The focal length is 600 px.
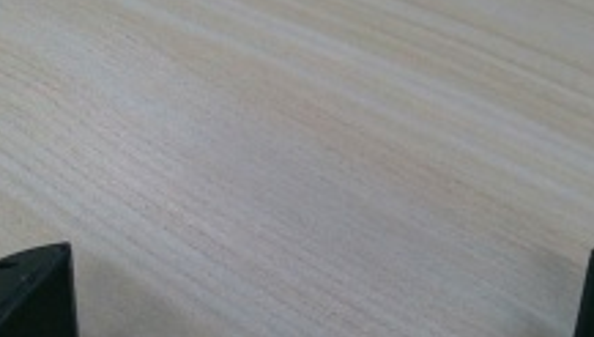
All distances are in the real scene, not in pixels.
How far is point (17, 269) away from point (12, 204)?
0.05 metres

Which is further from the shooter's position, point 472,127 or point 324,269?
point 472,127

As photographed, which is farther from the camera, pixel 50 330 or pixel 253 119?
pixel 253 119

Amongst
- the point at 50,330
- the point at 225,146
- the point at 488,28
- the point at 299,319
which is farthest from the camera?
the point at 488,28

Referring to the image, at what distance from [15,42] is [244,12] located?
0.179ft

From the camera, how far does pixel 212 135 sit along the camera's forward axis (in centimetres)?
12.6

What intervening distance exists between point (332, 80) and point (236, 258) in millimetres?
48

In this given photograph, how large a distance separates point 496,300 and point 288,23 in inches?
3.11

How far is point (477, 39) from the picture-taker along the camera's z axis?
0.14 metres

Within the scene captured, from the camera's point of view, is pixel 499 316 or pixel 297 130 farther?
pixel 297 130

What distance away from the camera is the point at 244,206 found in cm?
11.7

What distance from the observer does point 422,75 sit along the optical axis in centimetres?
13.8

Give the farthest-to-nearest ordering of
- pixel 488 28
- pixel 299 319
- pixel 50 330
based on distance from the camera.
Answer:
pixel 488 28
pixel 299 319
pixel 50 330

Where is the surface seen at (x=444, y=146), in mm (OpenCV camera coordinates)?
(31, -4, 127)

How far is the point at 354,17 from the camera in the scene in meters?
0.15

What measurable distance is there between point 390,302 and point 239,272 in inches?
1.10

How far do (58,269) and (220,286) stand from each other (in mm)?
36

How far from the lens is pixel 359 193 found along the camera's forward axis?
120 millimetres

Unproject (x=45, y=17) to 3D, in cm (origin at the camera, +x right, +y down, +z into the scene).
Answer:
(-6.1, -3.6, 14.4)

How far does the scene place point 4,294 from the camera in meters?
0.07

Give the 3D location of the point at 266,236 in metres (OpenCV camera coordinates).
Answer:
(-0.006, 0.013, 0.114)

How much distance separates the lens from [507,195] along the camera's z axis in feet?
0.40

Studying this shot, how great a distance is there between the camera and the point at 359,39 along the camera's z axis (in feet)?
0.47
